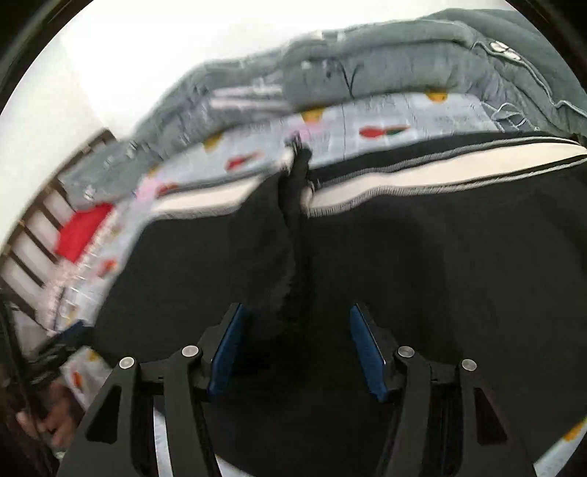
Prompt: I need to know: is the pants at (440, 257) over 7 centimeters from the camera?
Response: Yes

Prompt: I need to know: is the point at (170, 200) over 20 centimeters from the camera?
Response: Yes

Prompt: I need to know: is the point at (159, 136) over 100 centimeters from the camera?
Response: No

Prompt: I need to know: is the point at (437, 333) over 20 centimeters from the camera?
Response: No

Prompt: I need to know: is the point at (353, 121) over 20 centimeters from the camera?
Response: Yes

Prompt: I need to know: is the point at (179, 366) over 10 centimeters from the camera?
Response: No

